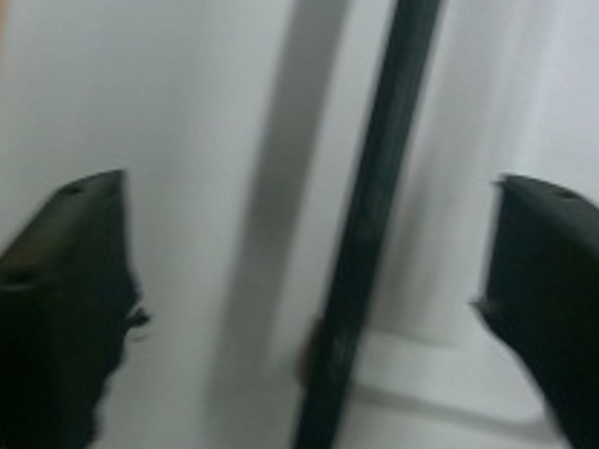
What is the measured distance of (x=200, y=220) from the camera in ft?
0.893

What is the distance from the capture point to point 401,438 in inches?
10.99

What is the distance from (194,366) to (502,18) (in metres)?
0.198

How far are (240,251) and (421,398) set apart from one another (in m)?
0.101

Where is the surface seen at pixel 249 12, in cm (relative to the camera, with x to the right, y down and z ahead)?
(-2.2, -9.0, 26.1)

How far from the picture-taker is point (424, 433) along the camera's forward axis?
27.8 cm

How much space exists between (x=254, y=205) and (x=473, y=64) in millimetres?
108

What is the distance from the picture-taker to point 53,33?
269 millimetres

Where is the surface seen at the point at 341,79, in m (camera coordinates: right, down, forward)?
(0.017, -0.061, 0.262)

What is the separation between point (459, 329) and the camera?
0.893 feet

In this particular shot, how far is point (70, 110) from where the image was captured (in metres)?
0.271

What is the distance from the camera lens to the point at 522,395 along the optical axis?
0.897 ft

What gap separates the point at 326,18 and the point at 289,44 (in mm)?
19

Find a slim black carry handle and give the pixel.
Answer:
(384,156)

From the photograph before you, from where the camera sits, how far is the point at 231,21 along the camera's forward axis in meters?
0.262
